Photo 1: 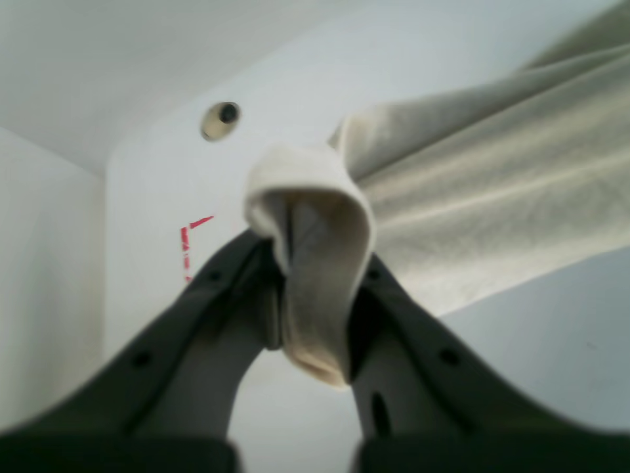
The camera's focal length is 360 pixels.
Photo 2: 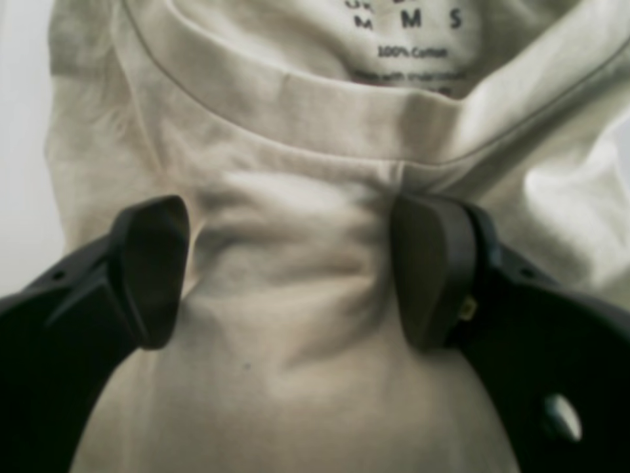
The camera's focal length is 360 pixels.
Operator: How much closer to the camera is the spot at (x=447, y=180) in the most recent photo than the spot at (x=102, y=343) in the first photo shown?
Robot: 0.427m
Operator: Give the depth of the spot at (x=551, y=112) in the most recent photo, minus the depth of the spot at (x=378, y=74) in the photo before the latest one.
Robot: -0.317m
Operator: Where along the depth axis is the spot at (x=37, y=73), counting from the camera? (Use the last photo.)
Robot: 0.181m
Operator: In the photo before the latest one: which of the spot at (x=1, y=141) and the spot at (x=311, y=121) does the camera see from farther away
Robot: the spot at (x=1, y=141)
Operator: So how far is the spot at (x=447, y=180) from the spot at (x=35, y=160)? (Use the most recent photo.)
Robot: 0.193m
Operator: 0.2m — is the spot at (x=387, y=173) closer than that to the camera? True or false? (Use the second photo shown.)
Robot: true
